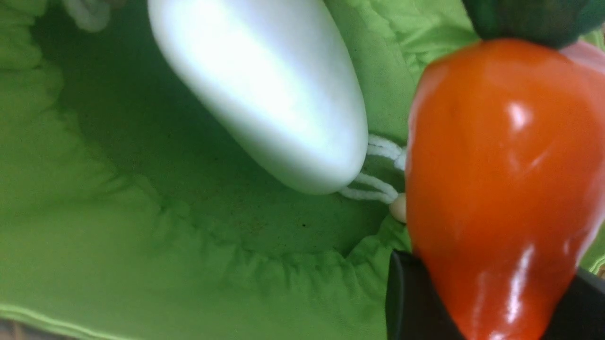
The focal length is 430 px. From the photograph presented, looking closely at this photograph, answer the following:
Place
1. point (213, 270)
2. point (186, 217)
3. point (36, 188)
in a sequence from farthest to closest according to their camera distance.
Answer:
point (186, 217), point (213, 270), point (36, 188)

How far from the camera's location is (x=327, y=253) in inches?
9.65

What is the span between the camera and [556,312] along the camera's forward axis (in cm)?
9.8

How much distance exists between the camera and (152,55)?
0.18 meters

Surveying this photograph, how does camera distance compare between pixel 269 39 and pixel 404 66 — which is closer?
pixel 269 39

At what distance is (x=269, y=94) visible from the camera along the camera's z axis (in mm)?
161

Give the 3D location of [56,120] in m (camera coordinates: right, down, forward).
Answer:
(-0.089, -0.020, 0.154)

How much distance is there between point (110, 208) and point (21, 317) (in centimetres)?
7.3

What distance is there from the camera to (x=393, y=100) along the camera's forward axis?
9.64 inches

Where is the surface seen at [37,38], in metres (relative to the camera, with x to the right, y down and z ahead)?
(-0.099, -0.051, 0.158)

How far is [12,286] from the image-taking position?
0.09 metres

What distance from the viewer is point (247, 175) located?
22.3 cm

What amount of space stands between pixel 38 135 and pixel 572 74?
153mm

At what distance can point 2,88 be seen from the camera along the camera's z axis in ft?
0.43

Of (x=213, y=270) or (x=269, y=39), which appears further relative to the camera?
(x=213, y=270)

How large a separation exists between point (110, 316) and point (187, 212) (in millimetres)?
104

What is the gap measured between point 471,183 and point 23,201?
0.12m

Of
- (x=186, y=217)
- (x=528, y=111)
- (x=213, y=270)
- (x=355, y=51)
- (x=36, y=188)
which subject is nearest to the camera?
(x=528, y=111)

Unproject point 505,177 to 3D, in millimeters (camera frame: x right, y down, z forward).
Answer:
(38, 0, 81)

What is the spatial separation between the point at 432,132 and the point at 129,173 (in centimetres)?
14.1

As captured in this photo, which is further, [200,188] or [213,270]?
[200,188]

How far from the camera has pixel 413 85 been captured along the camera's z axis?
0.24 meters

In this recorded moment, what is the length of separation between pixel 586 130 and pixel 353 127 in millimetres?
120
